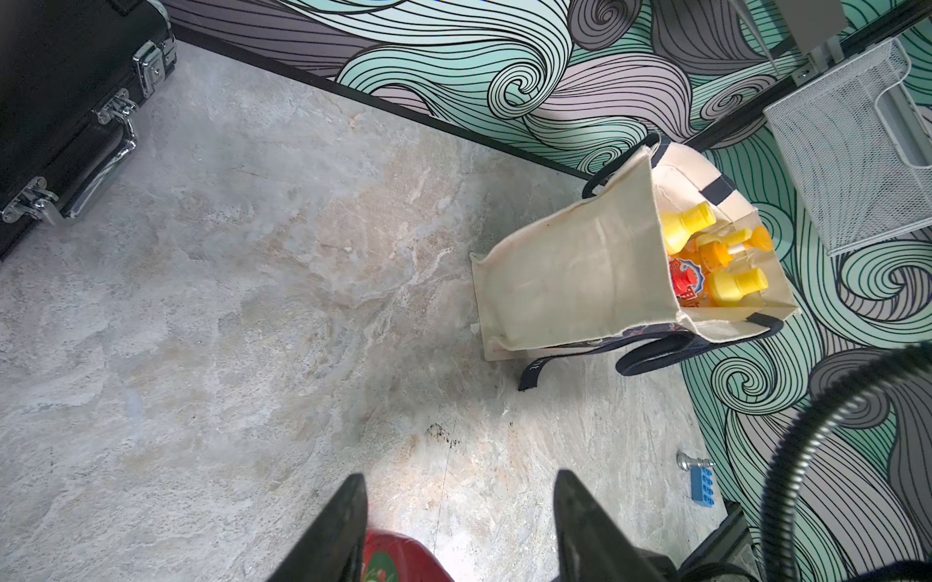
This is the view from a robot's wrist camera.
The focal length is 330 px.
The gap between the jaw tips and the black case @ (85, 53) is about 0.395 m.
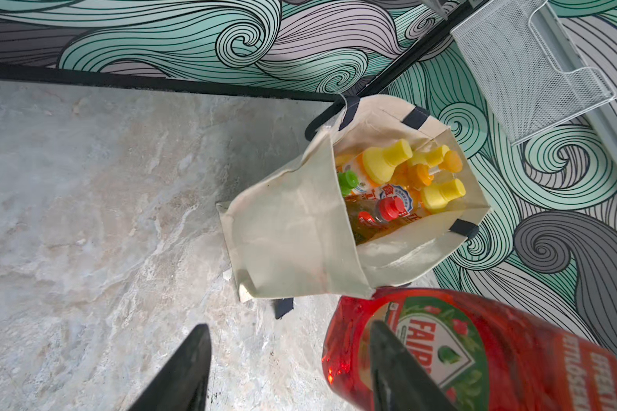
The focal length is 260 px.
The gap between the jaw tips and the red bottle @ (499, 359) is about 0.135 m.
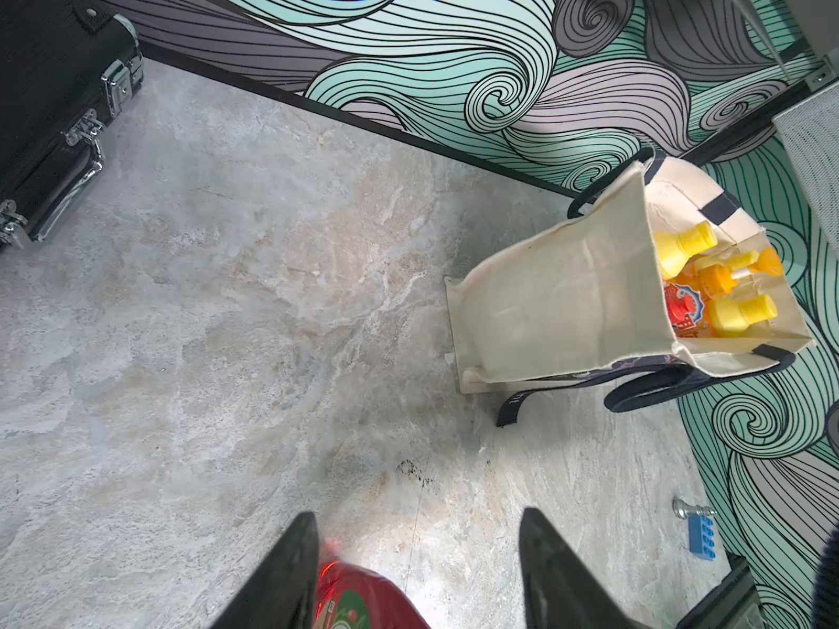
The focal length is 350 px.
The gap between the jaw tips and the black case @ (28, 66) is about 0.396 m.
